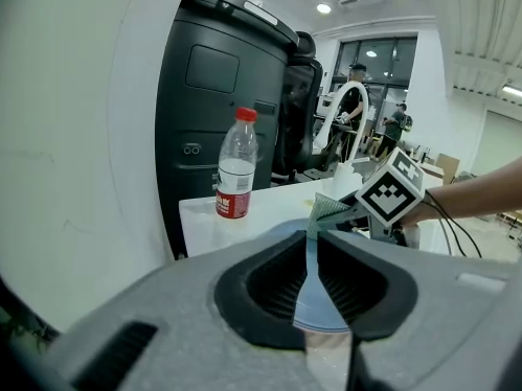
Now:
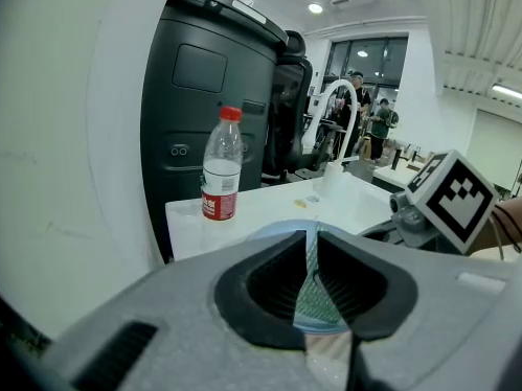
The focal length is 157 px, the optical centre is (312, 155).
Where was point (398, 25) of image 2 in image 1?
[406, 25]
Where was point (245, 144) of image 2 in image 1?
[258, 144]
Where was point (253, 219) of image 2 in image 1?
[264, 217]
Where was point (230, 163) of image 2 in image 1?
[245, 163]
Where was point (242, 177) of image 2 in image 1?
[255, 176]
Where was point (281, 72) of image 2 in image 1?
[292, 73]
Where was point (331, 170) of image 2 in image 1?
[341, 171]
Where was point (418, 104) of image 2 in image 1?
[428, 104]
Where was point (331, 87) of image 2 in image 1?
[343, 88]
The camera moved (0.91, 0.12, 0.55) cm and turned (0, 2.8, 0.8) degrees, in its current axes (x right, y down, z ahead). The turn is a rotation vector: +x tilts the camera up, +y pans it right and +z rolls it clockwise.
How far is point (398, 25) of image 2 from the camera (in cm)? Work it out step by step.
In image 1: (406, 25)
Lens distortion: too large to triangulate
Estimated depth ≈ 408.7 cm
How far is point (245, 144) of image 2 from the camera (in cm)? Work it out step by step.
In image 1: (258, 144)
Lens distortion: small
With the camera's turn undone = (258, 144) rotated by (0, -2.8, -0.8) degrees = (249, 145)
Parallax in x = 249 - 245 = 4 px, too small to triangulate
Estimated depth ≈ 60.4 cm
